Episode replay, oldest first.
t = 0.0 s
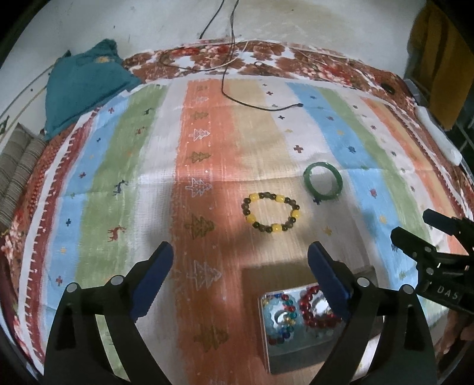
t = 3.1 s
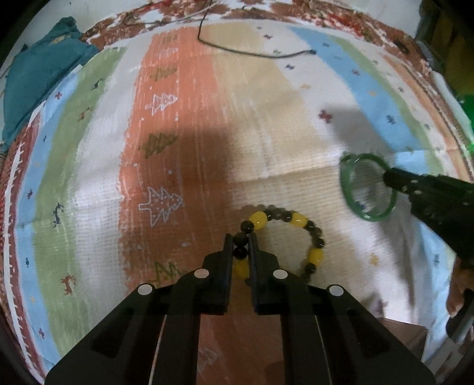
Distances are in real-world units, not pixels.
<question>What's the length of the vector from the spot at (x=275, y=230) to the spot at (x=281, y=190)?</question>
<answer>Just about 36 mm.</answer>
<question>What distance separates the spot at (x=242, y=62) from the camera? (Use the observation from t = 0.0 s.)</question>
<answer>I'd say 580 mm.</answer>
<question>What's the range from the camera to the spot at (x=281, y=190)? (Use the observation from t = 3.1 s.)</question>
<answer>About 159 mm from the camera.</answer>
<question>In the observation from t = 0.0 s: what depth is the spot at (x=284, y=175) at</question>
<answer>It's roughly 307 mm from the lens.</answer>
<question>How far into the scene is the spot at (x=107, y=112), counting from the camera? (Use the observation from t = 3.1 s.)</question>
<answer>180 mm.</answer>
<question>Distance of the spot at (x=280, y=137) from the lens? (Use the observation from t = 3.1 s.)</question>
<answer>I'd estimate 176 mm.</answer>
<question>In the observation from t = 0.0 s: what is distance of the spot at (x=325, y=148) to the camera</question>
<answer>Depth: 349 mm.</answer>
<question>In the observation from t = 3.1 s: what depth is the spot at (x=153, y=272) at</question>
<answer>It's 128 mm away.</answer>
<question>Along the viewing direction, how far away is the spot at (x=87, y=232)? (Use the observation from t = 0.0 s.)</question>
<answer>I'd say 223 mm.</answer>
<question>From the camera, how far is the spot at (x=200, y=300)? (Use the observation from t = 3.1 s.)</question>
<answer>It's 63 mm away.</answer>
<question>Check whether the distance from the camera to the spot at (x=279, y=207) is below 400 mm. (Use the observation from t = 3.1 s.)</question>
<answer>yes</answer>
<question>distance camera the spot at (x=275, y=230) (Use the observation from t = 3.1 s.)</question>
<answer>It's about 149 mm away.</answer>
